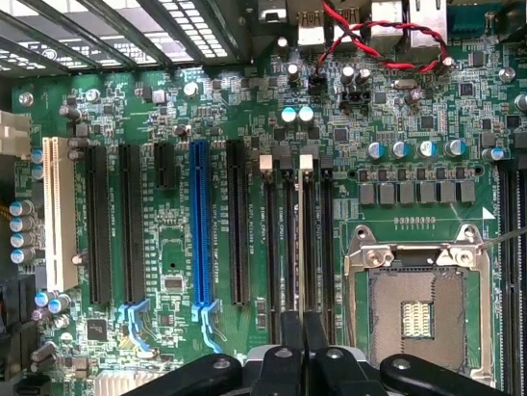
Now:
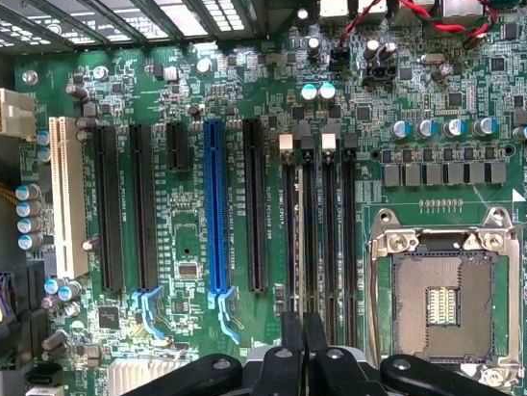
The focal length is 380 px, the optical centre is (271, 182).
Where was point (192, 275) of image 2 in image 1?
[178, 288]
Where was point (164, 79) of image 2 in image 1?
[153, 101]
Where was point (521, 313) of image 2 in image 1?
[493, 327]
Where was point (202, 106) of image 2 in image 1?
[188, 127]
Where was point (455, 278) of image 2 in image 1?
[429, 293]
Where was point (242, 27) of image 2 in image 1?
[226, 54]
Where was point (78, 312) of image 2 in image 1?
[67, 324]
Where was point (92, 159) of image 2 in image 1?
[83, 177]
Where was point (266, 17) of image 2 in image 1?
[250, 44]
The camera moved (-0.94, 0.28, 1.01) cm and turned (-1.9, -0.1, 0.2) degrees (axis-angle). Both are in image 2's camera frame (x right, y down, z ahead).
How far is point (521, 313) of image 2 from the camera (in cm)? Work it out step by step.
Same point in image 1: (493, 327)
Lens distortion: small
Corrected for the turn = (493, 327) rotated by (1.9, 0.1, -0.2) degrees = (492, 312)
Shift in x = 492 - 521 = -29 px
Pixels from centre = 492 - 271 = 221 px
Depth = (focal length × move right - pixels from centre × move ahead) / shift = (380 × (-0.94) - 221 × 1.01) / (-29) = (-357.2 - 223.21) / (-29) = -580.41 / (-29) = 20.0 cm
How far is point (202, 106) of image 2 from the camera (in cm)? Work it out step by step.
Same point in image 1: (188, 127)
Lens distortion: small
Corrected for the turn = (188, 127) rotated by (1.9, 0.1, -0.2) degrees = (188, 114)
Shift in x = 188 - 202 = -14 px
Pixels from centre = 188 - 271 = -83 px
Depth = (focal length × move right - pixels from centre × move ahead) / shift = (380 × (-0.94) - (-83) × 1.01) / (-14) = (-357.2 - (-83.83)) / (-14) = -273.37 / (-14) = 19.5 cm
